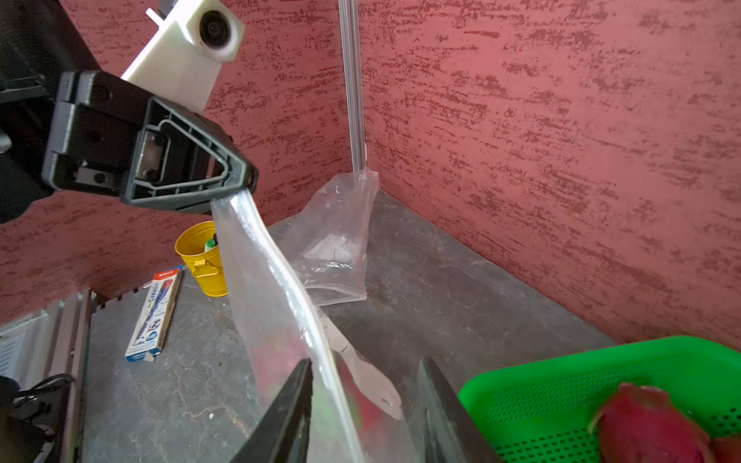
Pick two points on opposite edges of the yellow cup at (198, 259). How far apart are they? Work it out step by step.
True size ≈ 13.2 cm
Opposite edges: (192, 226), (206, 294)
Size in pixels = sqrt((206 - 192)^2 + (294 - 226)^2) = 69 px
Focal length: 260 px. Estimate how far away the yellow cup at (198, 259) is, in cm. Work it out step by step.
Depth = focal length * true size / size in pixels = 260 * 13.2 / 69 = 49.7 cm
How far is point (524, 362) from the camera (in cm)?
41.1
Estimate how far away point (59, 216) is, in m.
0.489
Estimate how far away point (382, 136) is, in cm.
73.4
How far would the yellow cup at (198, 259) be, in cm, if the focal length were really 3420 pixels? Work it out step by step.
Depth = focal length * true size / size in pixels = 3420 * 13.2 / 69 = 654.3 cm
